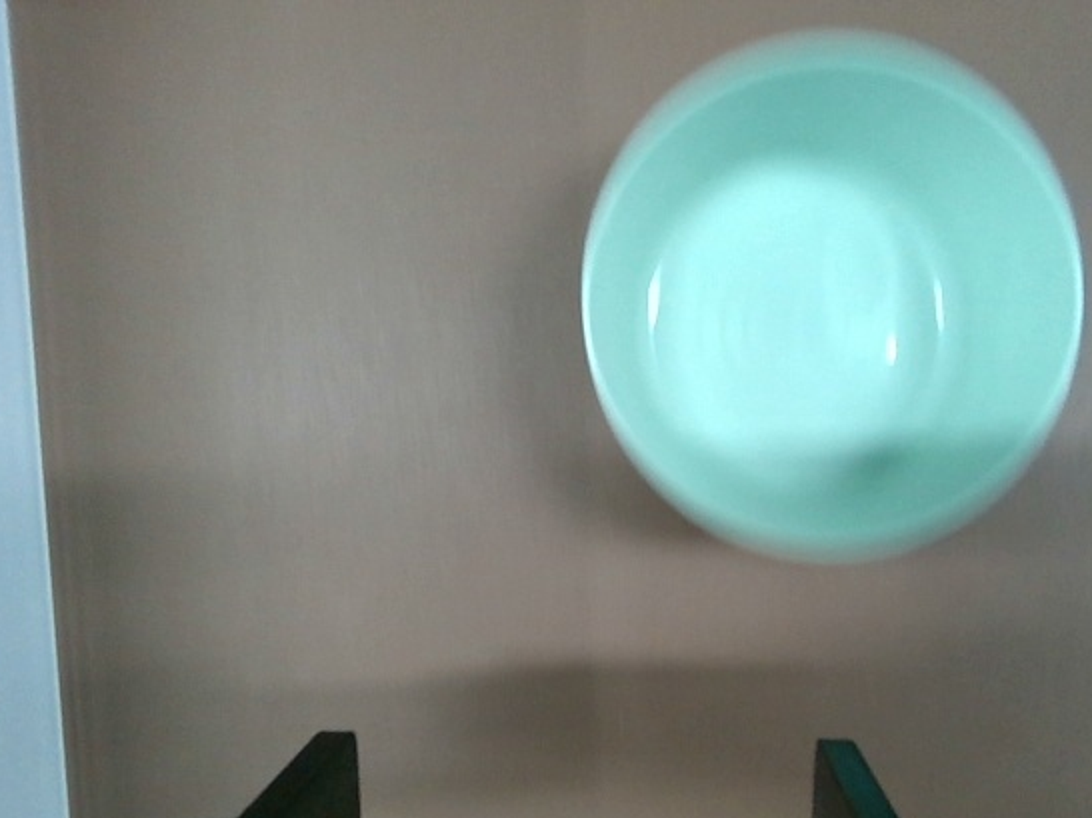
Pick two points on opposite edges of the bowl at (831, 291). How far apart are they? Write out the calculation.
True size ~ 12.8 cm
Opposite edges: (583, 297), (1083, 297)
Size in pixels = 1083 - 583 = 500 px
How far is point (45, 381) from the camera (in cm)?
22.4
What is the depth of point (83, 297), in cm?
22.3
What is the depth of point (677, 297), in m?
0.224
